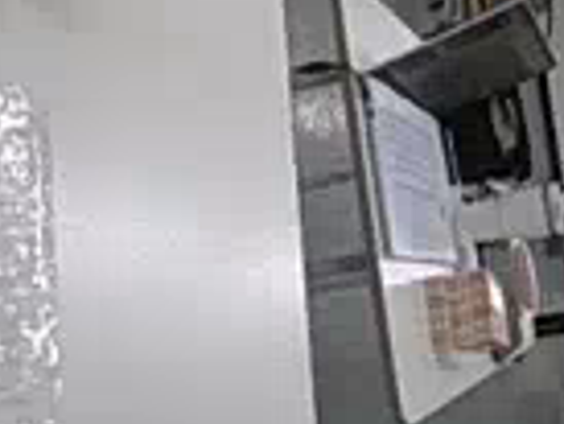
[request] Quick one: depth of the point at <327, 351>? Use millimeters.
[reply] 2899 mm
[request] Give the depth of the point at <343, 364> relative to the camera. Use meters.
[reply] 3.012 m
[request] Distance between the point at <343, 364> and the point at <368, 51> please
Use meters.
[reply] 1.933 m
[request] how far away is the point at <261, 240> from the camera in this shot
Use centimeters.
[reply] 55.6 cm
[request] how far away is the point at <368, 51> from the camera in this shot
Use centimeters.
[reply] 121.9 cm
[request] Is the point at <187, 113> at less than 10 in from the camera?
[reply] no
